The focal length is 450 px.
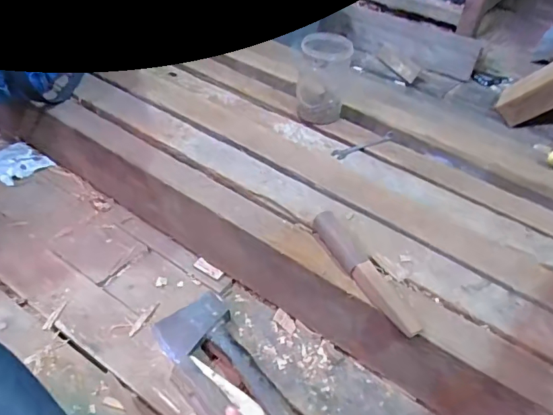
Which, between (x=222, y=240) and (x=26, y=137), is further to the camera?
(x=26, y=137)

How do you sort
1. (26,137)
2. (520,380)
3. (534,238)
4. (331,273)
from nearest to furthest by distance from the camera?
(520,380), (331,273), (534,238), (26,137)

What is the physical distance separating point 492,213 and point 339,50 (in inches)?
16.29

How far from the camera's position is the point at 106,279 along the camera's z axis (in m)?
0.759

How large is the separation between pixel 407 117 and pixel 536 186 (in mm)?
325

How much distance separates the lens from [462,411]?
598 mm

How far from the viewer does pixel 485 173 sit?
875mm

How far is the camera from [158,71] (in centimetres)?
107.4

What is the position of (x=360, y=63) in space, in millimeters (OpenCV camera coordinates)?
(280, -478, 1489)

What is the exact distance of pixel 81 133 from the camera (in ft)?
2.764

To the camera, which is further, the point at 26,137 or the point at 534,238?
the point at 26,137

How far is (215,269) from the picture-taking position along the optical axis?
78.0 cm

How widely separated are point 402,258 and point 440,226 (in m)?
0.126

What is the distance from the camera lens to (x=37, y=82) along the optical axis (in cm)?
88.0

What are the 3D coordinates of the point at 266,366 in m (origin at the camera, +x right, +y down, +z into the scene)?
(-0.015, 0.234, 0.662)

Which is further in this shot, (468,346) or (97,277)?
(97,277)

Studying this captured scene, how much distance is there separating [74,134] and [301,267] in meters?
0.530

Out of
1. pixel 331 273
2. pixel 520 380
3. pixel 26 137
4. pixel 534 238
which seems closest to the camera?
pixel 520 380

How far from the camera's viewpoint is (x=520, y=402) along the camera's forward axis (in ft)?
1.752

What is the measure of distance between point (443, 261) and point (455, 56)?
3.429ft

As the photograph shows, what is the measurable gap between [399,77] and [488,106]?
0.924ft

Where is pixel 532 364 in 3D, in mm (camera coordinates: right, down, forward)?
(323, 197, 558)

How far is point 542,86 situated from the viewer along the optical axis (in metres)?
1.061
